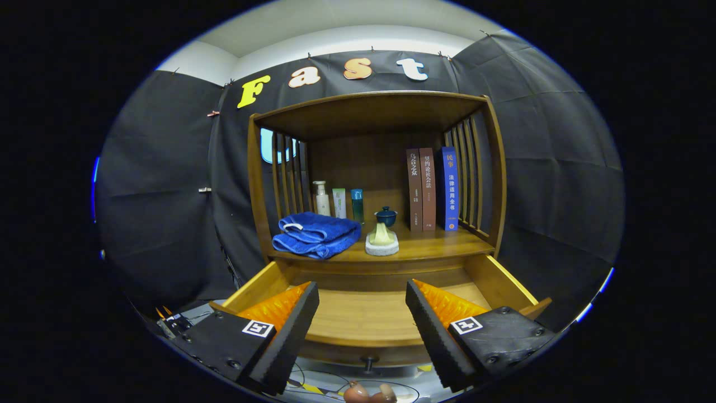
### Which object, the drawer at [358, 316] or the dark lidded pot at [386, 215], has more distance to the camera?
The dark lidded pot

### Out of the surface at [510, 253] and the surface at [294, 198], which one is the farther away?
The surface at [510, 253]

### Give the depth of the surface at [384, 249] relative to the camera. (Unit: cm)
36.3 cm

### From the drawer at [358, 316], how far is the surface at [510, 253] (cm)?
84.3 cm

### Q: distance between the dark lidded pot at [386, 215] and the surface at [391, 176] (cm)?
18.6 cm

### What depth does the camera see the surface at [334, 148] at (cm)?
65.2 cm

